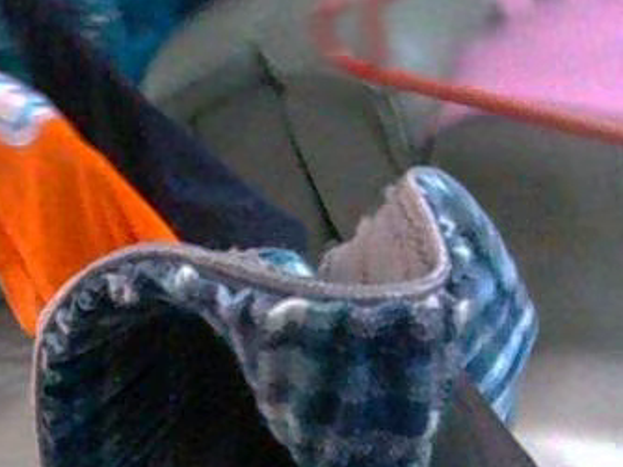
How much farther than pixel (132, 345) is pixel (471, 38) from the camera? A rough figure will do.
around 91 centimeters
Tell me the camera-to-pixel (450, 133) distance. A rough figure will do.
around 86 centimeters
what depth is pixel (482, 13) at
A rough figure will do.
around 104 centimeters
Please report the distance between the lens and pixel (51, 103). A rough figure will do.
around 62 centimeters
